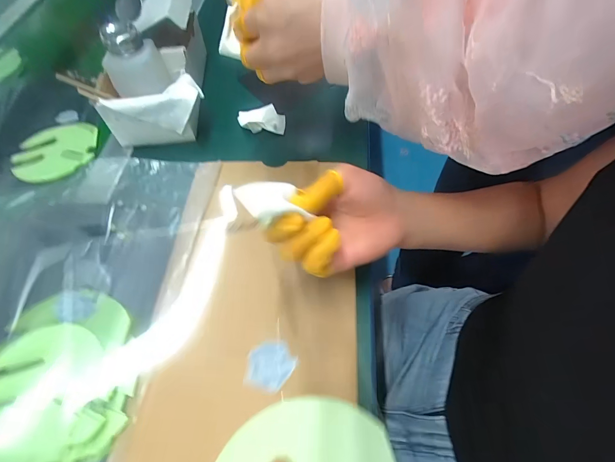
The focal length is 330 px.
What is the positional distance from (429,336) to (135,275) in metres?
0.348

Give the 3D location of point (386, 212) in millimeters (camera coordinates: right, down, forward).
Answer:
(65, -15, 272)

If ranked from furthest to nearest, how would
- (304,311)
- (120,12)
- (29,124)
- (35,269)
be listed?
(29,124)
(120,12)
(35,269)
(304,311)

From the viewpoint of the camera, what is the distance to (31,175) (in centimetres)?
42.6

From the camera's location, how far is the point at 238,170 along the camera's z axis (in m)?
0.401

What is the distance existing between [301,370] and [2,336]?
264 millimetres

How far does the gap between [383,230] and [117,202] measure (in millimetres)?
285

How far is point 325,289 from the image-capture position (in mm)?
305

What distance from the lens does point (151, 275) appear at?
0.329m

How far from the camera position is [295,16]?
9.63 inches

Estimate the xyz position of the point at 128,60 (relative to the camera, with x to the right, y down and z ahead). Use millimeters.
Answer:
(-203, -193, 392)

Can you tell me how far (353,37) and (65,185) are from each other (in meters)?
0.384

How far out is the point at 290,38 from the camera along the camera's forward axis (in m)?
0.248

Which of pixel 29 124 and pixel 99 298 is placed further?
pixel 29 124

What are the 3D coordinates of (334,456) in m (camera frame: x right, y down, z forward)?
(0.013, 0.104, 0.151)

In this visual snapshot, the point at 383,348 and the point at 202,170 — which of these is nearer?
the point at 202,170

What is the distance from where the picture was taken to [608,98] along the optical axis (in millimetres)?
163

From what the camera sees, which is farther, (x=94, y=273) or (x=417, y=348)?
(x=417, y=348)

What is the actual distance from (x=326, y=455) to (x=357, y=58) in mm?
220

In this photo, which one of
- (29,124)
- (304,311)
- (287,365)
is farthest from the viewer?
(29,124)

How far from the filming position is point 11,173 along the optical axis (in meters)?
0.434

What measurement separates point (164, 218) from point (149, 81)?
0.579 feet

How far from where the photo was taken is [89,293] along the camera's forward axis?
12.27 inches
